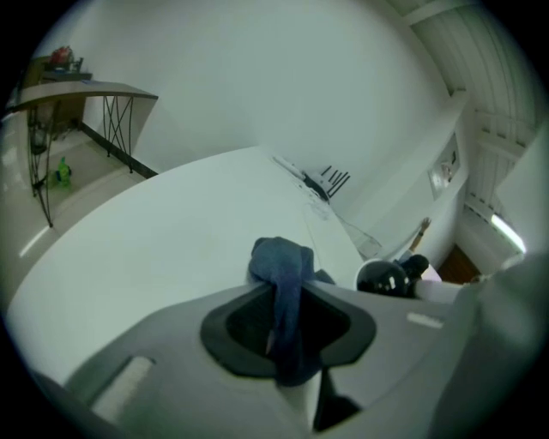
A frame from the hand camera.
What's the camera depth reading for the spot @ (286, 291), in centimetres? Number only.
9.7
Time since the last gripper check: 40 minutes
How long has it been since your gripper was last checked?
It has been 40 minutes since my last gripper check.
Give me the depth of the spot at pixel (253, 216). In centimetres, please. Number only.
22.7
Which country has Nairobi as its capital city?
Nairobi is the capital of Kenya.
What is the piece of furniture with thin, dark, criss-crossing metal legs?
A table
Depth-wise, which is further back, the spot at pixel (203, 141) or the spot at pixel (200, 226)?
spot at pixel (203, 141)
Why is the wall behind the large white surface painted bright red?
The wall isn't red; it's a pale white.
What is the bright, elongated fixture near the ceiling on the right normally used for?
Lighting the room
